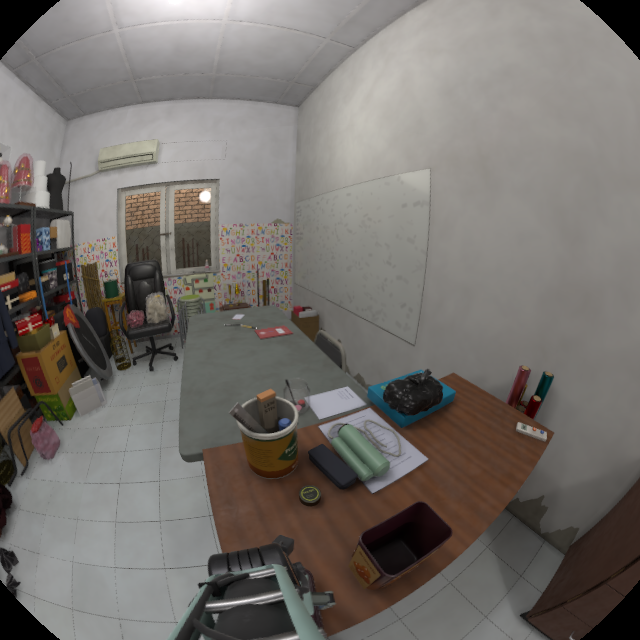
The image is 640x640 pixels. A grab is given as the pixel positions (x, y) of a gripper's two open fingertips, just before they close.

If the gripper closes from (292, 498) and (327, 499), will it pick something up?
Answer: Yes

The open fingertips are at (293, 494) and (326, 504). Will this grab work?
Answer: Yes

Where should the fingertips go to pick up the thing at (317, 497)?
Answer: [[295, 497], [324, 497]]

